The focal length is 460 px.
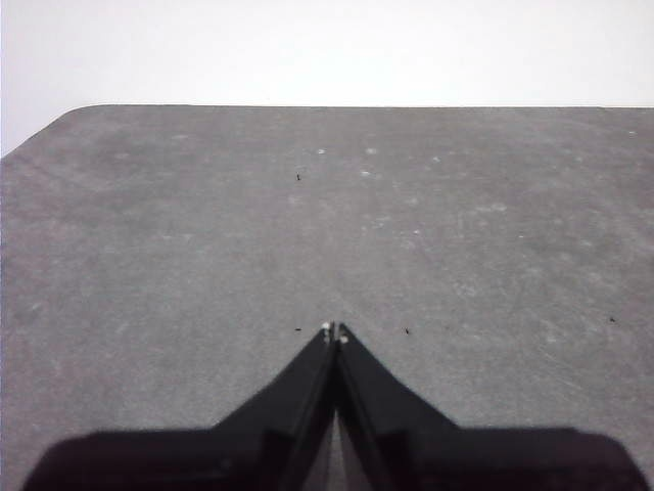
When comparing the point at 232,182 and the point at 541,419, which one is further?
the point at 232,182

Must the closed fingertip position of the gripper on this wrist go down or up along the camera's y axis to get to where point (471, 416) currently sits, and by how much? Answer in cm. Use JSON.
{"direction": "down", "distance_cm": 6.6}

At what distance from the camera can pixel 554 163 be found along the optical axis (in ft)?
1.866

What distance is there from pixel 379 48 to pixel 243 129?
248mm

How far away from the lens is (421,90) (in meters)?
0.747

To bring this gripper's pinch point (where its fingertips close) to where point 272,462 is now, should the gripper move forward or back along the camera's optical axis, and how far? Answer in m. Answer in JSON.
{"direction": "back", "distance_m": 0.073}

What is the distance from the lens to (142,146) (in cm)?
57.7

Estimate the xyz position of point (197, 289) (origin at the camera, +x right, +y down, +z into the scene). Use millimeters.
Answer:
(-100, 32, 340)

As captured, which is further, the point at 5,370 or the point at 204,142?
the point at 204,142

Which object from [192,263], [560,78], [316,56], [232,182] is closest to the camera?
[192,263]

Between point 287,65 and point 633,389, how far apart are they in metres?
0.617

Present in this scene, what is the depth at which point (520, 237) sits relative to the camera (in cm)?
41.8

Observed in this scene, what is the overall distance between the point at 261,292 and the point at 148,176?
245 millimetres

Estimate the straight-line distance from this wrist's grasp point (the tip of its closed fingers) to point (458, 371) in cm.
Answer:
17.3

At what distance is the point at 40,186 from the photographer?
1.557ft

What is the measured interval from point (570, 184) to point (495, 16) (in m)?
0.329

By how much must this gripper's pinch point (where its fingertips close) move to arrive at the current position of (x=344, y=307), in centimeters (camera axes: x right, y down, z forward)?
(0.7, 1.7, 19.6)

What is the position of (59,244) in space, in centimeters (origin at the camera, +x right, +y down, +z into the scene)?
(-22.7, -0.1, 38.6)

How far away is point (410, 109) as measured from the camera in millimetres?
743

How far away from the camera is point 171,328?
30.5cm

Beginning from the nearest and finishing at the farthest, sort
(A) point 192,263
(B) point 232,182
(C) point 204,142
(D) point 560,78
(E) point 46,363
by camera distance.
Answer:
(E) point 46,363, (A) point 192,263, (B) point 232,182, (C) point 204,142, (D) point 560,78

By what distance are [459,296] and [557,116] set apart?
52.2cm

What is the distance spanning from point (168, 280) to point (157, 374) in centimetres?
9.2

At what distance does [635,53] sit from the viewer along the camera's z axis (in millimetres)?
739

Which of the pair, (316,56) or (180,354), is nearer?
(180,354)

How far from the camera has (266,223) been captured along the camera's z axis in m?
0.426

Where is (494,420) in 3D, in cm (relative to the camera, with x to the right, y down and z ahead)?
(8.6, 9.5, 25.3)
